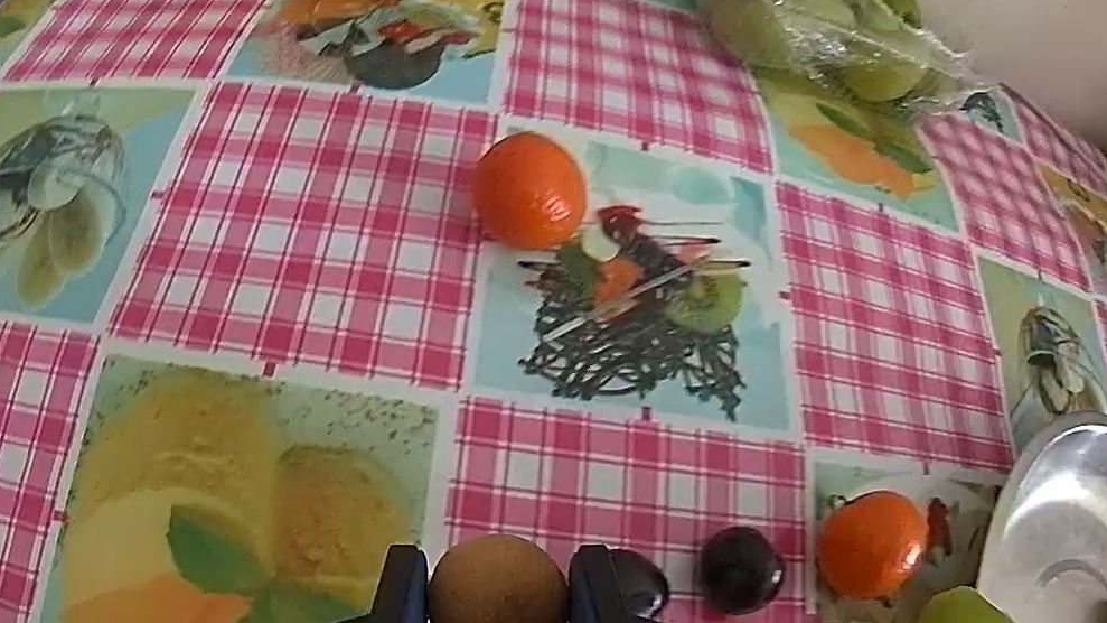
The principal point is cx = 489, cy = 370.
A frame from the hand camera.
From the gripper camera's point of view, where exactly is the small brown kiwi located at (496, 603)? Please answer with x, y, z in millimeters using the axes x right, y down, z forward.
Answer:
1, 36, 113
